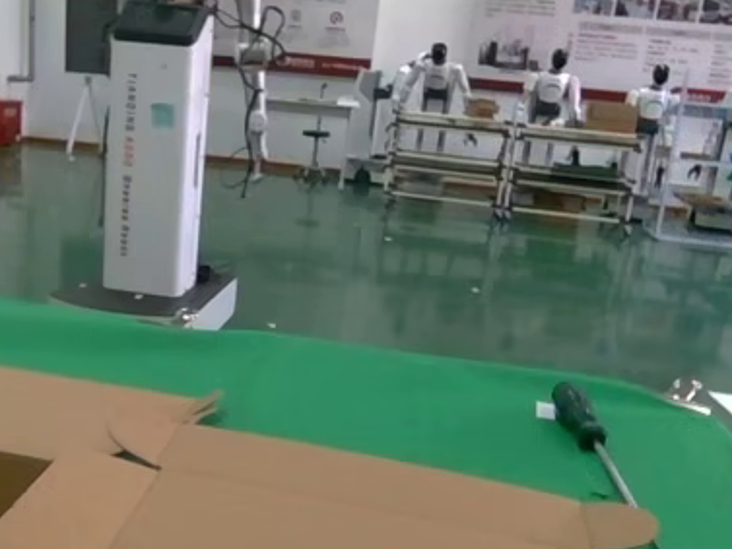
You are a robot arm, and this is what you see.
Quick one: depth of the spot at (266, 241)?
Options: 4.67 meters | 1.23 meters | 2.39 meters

4.67 meters

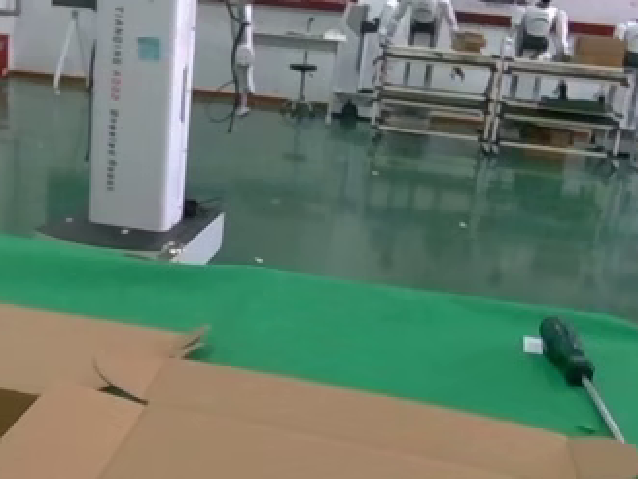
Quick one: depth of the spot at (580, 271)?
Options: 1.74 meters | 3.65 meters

3.65 meters

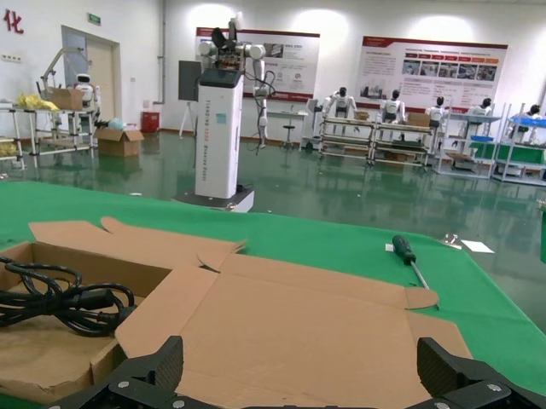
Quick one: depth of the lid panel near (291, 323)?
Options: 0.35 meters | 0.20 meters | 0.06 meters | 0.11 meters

0.35 meters

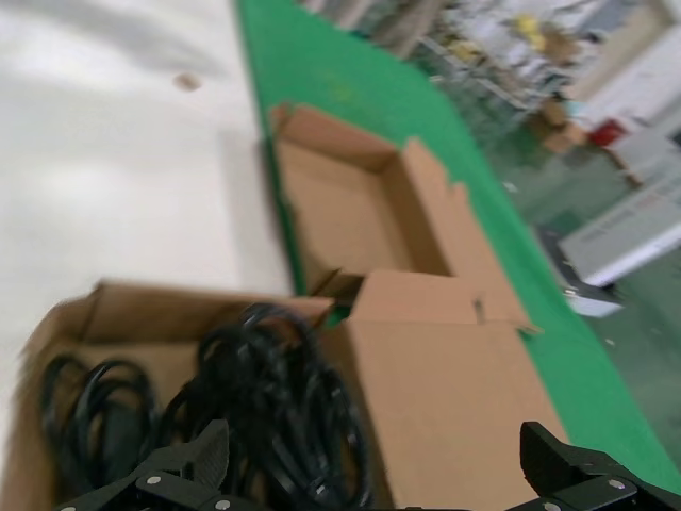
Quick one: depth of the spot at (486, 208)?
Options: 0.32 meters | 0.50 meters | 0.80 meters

0.80 meters

